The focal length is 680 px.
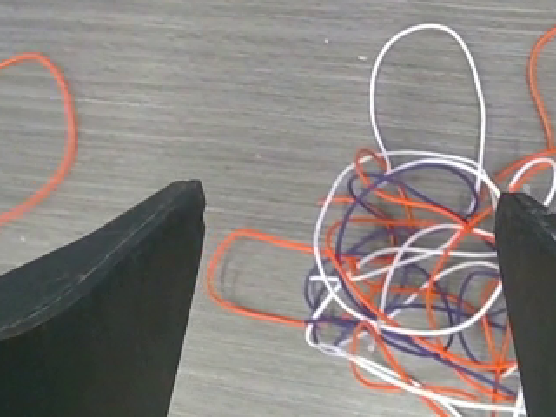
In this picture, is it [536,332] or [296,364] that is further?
[296,364]

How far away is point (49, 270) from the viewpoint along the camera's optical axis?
0.101 m

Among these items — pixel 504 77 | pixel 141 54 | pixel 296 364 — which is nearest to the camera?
pixel 504 77

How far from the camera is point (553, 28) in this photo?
319 mm

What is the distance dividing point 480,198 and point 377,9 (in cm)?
11.2

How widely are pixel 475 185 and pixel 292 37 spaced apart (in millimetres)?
123

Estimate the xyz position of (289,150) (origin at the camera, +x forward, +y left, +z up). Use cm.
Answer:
(35.5, -0.6, 3.1)

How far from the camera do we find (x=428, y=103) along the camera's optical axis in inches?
13.21

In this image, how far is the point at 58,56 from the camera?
0.395 meters

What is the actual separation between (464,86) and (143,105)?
0.570 feet

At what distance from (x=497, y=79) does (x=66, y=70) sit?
238 mm

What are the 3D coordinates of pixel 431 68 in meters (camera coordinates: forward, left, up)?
(0.336, -0.078, 0.071)

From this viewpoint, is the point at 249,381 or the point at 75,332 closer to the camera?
the point at 75,332

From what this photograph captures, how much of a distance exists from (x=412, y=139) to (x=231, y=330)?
0.133m

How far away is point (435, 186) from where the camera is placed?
333 millimetres

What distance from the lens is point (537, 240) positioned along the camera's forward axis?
0.374 feet

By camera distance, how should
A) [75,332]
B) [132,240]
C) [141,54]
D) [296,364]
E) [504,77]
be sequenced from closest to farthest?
[75,332]
[132,240]
[504,77]
[296,364]
[141,54]

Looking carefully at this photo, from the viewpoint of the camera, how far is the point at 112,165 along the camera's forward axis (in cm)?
38.2

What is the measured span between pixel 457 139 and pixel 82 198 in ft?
0.670

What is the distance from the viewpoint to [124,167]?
380 mm

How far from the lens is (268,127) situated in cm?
35.8

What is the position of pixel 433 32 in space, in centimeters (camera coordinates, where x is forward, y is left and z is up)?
(33.6, -8.0, 9.0)

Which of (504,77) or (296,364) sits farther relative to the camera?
(296,364)
